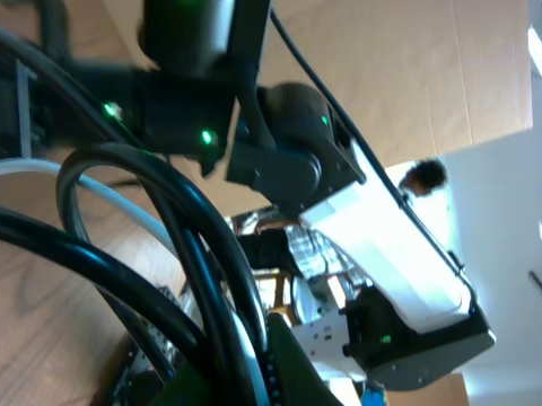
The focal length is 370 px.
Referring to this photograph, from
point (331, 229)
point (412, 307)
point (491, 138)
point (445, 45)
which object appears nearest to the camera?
point (331, 229)

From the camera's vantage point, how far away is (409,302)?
0.317 meters

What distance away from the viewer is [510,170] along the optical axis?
350.5 cm

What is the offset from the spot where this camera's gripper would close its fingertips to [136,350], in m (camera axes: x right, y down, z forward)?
(-0.203, 0.195, 0.460)

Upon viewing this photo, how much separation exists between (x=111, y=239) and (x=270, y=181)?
467 millimetres

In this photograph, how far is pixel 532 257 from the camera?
3838mm

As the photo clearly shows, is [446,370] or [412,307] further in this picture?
[446,370]

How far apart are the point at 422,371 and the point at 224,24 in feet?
1.110

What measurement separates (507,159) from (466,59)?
127.09 inches

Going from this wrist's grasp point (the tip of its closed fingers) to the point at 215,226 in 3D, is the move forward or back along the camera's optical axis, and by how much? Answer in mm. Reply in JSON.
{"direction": "back", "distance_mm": 17}

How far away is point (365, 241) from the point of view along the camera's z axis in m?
0.269

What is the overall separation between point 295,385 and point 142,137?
0.186m

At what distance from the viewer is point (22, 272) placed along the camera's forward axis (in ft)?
1.401

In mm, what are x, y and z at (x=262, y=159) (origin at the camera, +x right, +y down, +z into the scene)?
(-5, -25, 210)

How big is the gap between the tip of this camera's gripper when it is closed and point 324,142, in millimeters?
142

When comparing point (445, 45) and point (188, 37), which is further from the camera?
point (445, 45)

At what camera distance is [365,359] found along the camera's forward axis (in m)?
0.352

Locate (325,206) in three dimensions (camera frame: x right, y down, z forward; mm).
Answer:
(35, 3, 243)

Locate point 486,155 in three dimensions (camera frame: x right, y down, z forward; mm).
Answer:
(1959, -439, 3466)

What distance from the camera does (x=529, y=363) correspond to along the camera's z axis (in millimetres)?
4367

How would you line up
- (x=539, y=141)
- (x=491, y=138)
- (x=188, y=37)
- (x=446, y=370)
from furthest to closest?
(x=539, y=141) → (x=491, y=138) → (x=446, y=370) → (x=188, y=37)

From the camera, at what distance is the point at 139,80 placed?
206mm

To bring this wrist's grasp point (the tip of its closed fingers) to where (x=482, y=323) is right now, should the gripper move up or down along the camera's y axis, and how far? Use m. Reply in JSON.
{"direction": "down", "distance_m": 0.067}

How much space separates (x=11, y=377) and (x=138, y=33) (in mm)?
404

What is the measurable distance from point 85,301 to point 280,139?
1.448 ft

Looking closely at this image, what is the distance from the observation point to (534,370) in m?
4.408
